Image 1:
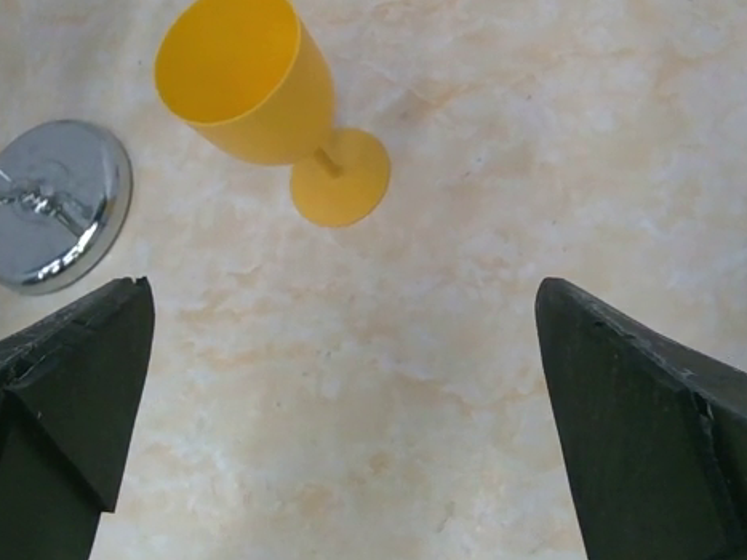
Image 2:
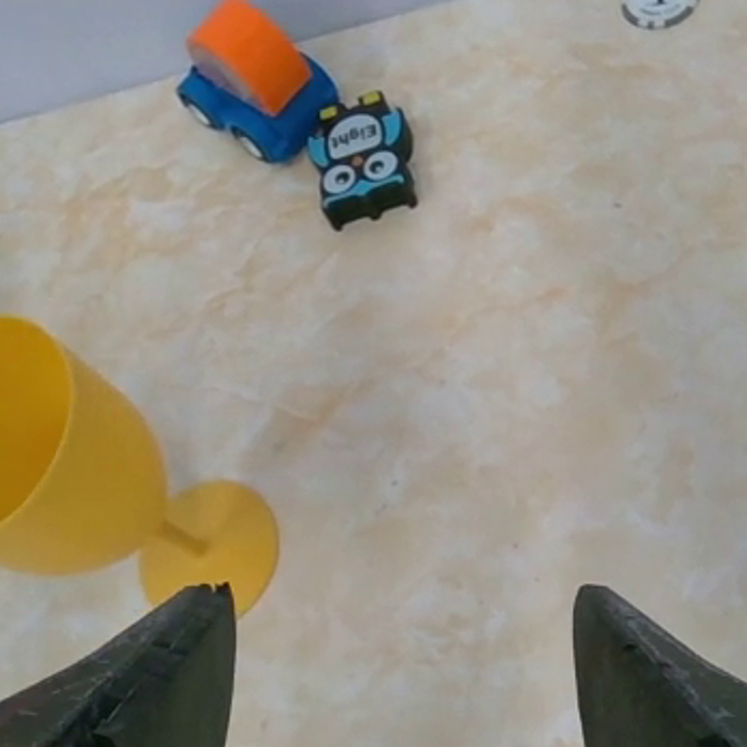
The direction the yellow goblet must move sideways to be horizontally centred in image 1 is right.
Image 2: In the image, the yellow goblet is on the left.
